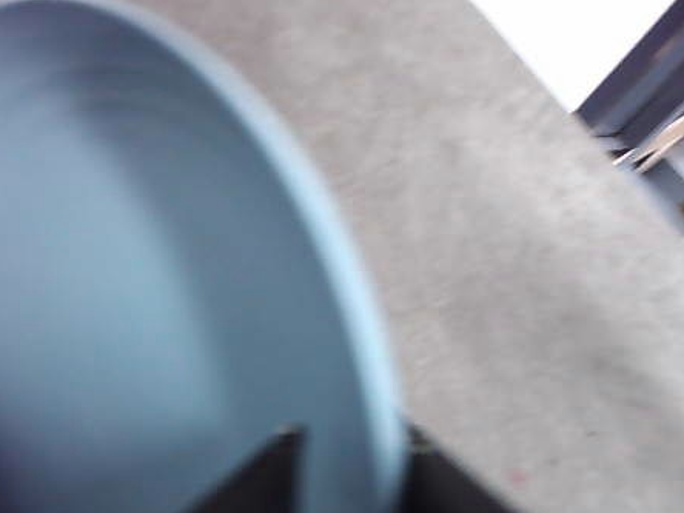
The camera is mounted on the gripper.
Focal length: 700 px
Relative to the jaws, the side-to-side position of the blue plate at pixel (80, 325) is 73 millimeters left.
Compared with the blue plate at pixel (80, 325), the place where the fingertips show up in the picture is lower.
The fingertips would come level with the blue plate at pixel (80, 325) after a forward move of 67 millimeters.
